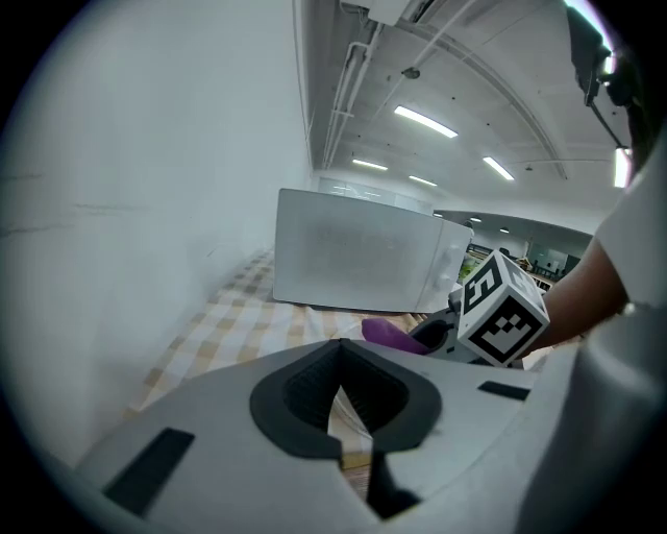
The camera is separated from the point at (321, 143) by 357cm.
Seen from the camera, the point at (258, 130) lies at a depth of 59cm.
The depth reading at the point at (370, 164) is 464cm.
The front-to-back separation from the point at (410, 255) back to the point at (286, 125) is 67cm.
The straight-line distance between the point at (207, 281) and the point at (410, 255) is 59cm.
